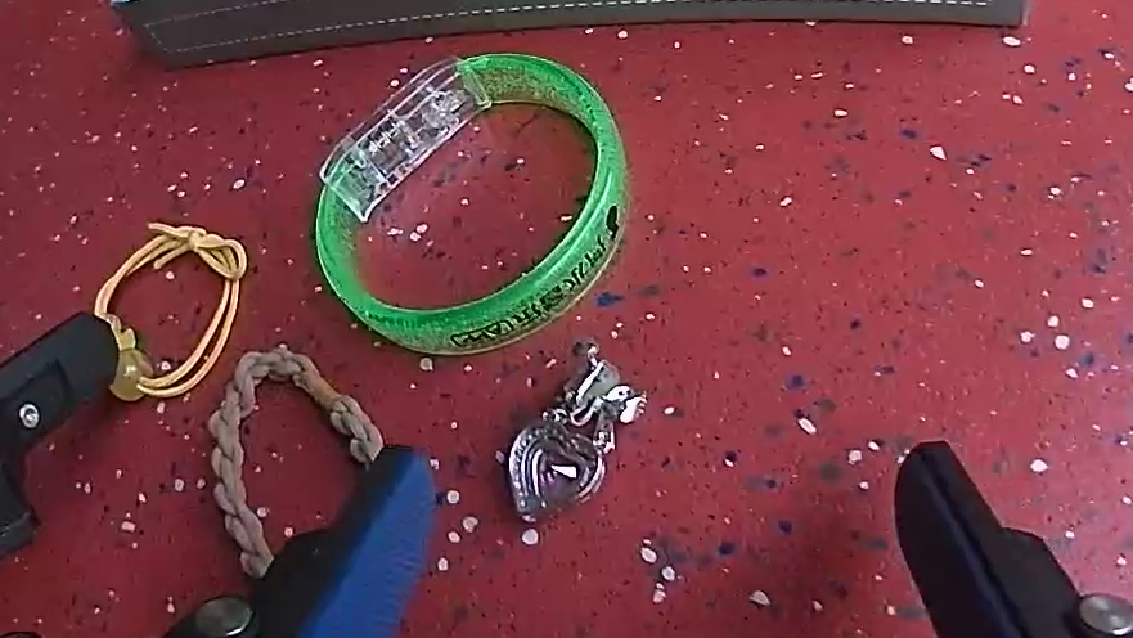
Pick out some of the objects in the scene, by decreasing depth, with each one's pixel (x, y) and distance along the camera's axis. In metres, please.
1. green plastic bracelet: [373, 158], 0.182 m
2. braided beige bracelet: [238, 403], 0.161 m
3. silver charm: [557, 461], 0.142 m

